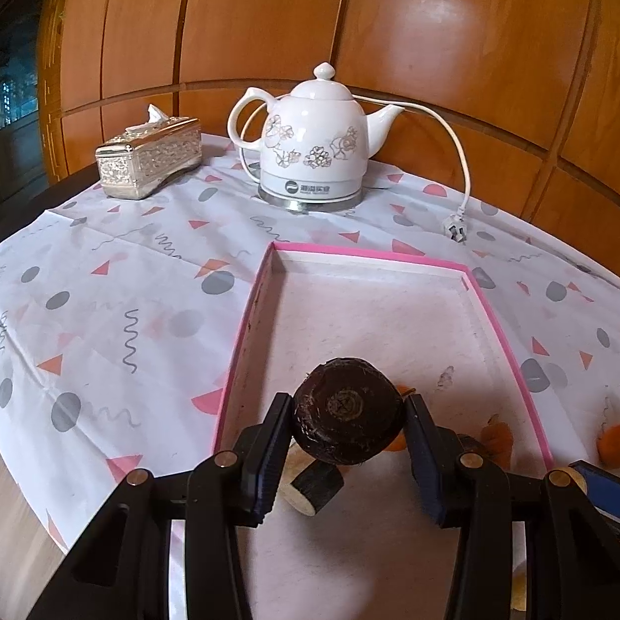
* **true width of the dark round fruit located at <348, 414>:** 3.9 centimeters
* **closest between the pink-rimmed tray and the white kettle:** the pink-rimmed tray
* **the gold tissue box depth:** 32.6 centimeters
